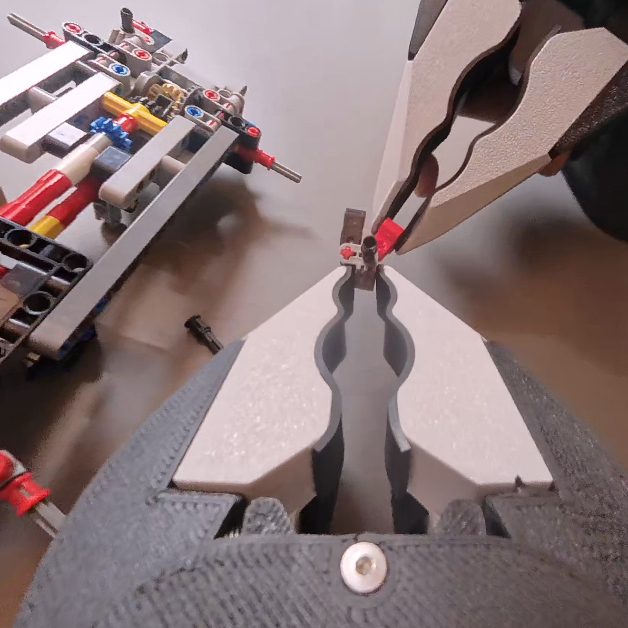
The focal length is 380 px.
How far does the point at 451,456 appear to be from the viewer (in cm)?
6.6

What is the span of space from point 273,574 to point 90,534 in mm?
30

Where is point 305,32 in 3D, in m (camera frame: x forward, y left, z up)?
(0.292, 0.003, 0.216)

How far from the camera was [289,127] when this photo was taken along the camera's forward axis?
240 mm

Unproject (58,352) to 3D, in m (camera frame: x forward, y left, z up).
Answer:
(0.119, 0.069, -0.010)

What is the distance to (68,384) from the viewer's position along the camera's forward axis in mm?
159

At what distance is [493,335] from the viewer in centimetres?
18.8

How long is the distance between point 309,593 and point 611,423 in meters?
0.194

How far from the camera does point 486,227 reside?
22.2 cm

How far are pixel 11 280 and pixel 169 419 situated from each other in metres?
0.077

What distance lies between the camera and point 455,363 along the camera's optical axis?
0.085m

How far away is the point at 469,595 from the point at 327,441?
0.108 feet

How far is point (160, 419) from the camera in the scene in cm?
8.0

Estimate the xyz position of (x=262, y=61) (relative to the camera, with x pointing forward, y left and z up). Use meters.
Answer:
(0.267, 0.032, 0.174)

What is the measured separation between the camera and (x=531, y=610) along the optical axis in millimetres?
44

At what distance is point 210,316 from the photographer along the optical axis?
0.177 metres
